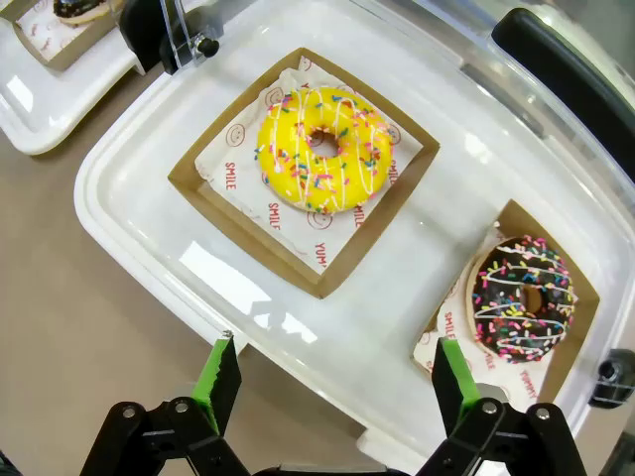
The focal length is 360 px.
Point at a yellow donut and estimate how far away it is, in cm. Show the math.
Location: (318, 183)
Edges: (261, 129), (387, 171)
Size in pixels = √((387 - 261)² + (171 - 129)²) = 133 px
Real size ≈ 8.9 cm
Distance from the camera = focal length × real size / size in pixels = 360 × 8.9 / 133 = 24.1 cm
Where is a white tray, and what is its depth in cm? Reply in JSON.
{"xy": [344, 344], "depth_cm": 24.4}
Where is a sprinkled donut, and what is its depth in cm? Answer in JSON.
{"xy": [521, 275], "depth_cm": 22.8}
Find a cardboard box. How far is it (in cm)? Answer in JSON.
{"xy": [228, 218], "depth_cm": 24.4}
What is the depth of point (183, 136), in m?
0.256
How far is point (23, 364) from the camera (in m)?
0.213
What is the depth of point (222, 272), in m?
0.243
